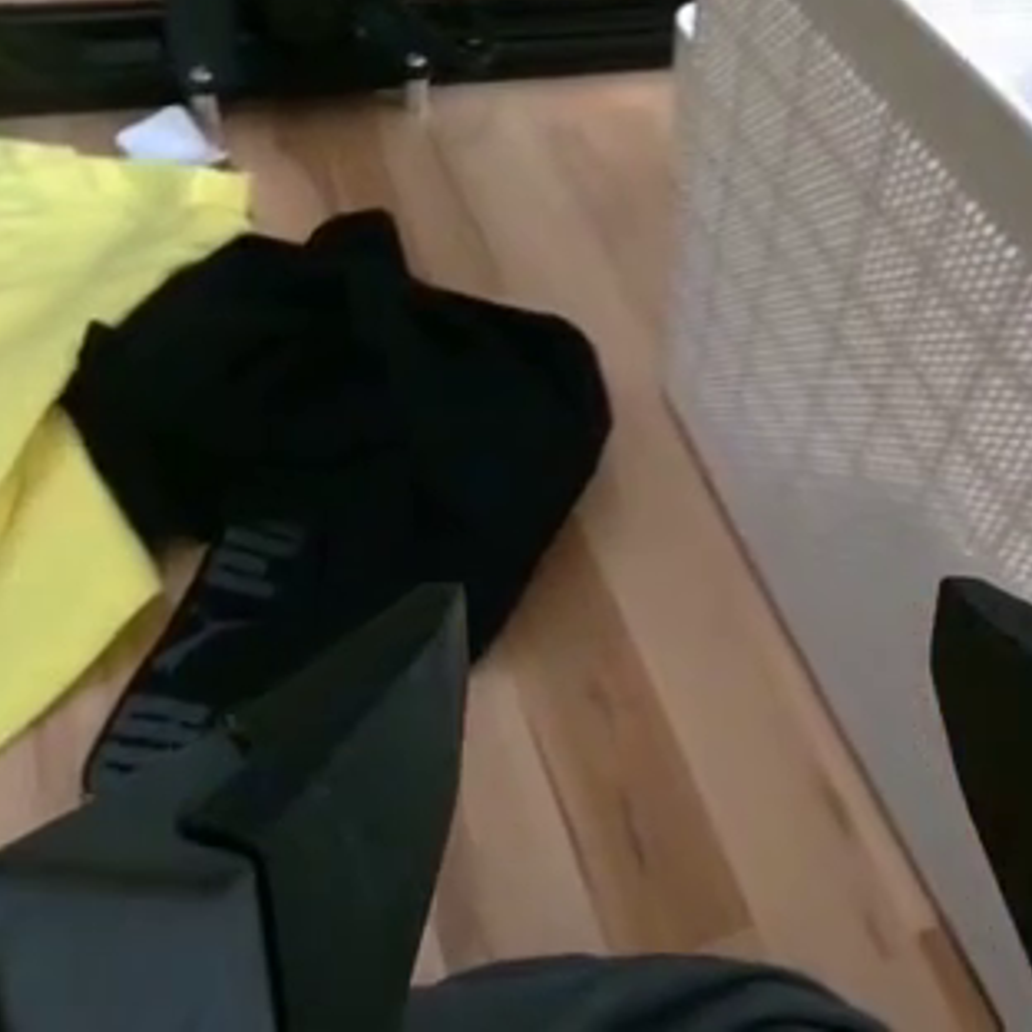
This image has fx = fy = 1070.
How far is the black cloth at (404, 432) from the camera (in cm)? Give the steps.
Real span ≈ 16.7 cm
Edge pixels: (128, 512), (599, 377)
Span in the image = √((599 - 128)² + (512 - 377)²) = 490 px
Depth = focal length · real span / span in the image = 1070 · 16.7 / 490 = 36.5 cm
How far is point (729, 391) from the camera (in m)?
0.38
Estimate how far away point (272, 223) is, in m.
0.49
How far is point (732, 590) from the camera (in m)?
0.39
